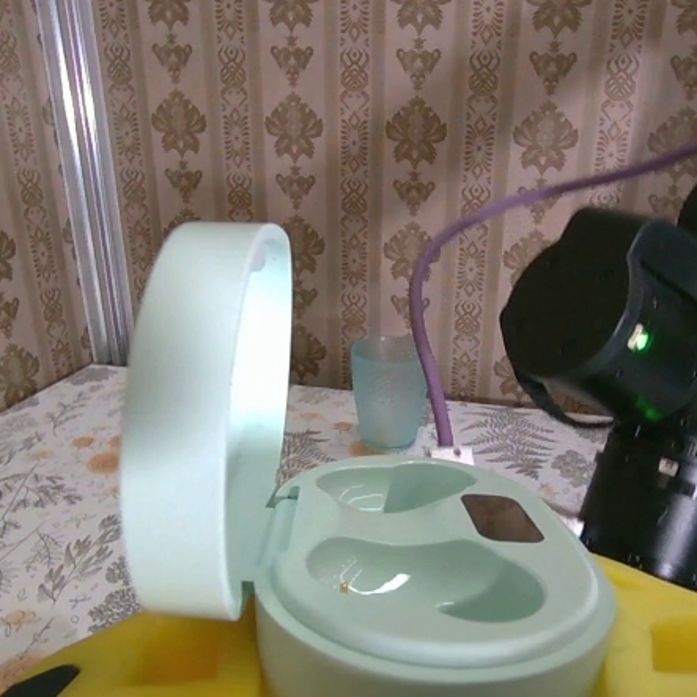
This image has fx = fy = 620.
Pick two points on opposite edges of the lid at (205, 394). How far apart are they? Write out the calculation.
Actual size ≈ 4.6 cm
Edge pixels: (184, 615), (223, 223)
Size in the image = sqrt((223 - 184)^2 + (615 - 223)^2) = 394 px
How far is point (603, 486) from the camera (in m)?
0.266
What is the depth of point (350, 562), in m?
0.076
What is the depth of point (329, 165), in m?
0.704
